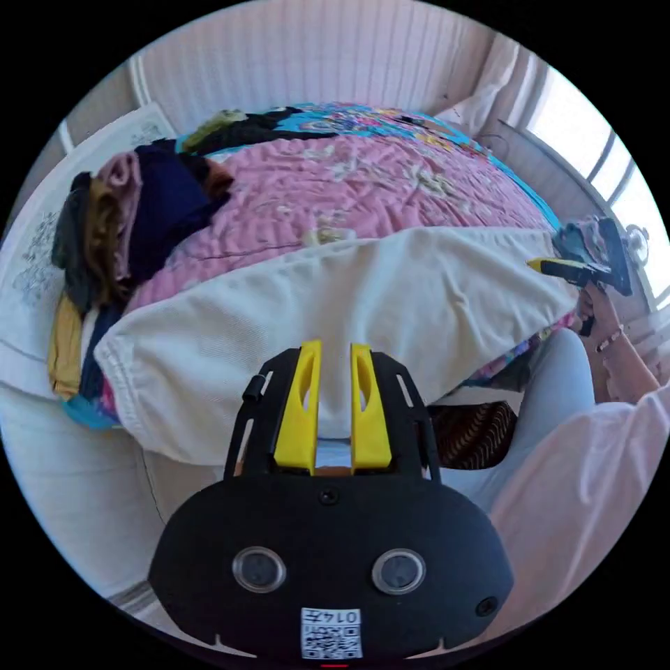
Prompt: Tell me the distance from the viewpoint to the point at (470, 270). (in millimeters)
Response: 291 millimeters

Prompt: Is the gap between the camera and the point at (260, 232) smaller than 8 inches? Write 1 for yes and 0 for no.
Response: 0

